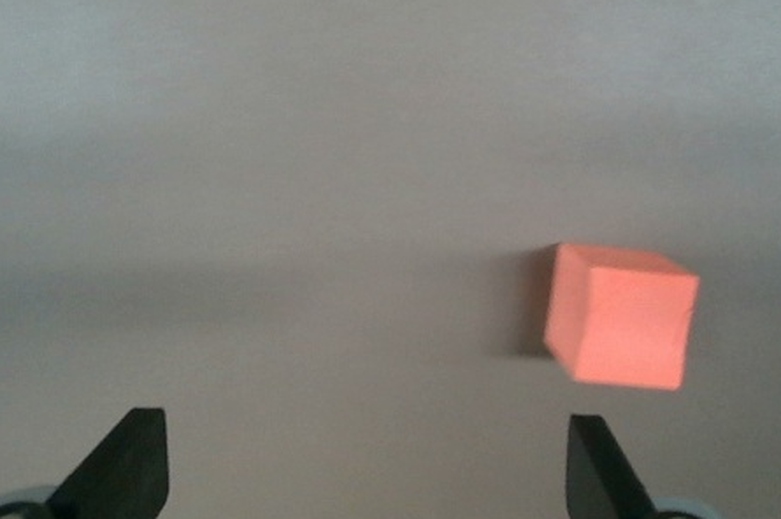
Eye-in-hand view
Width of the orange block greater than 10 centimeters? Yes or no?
no
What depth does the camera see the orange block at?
35.2 centimeters
